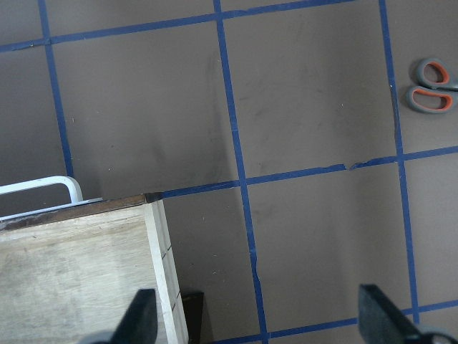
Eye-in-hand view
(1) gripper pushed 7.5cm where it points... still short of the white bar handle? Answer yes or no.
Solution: Yes.
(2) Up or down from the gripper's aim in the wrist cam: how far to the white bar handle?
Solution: 2.4cm up.
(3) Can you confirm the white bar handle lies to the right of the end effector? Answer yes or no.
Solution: No.
